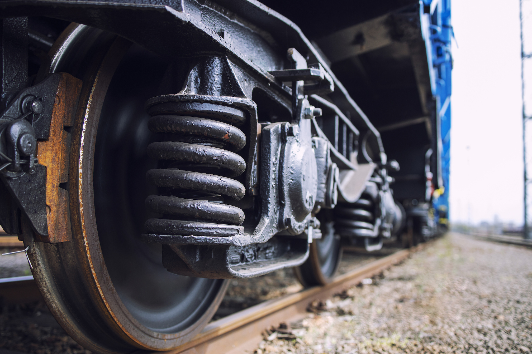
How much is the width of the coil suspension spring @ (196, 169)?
0.20 meters.
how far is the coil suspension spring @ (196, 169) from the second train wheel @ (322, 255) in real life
1.35 meters.
